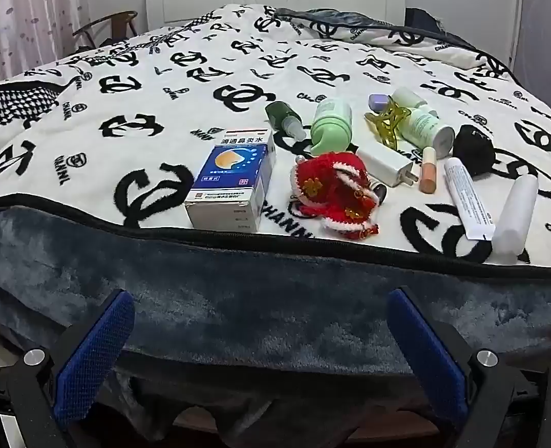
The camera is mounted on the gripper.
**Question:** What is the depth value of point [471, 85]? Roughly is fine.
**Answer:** about 0.56m

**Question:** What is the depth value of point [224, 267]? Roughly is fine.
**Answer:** about 0.21m

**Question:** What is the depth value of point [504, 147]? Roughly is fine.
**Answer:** about 0.35m

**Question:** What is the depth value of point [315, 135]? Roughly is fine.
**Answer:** about 0.34m

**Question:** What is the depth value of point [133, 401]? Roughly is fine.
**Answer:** about 0.23m

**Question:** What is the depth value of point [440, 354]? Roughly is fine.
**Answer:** about 0.07m

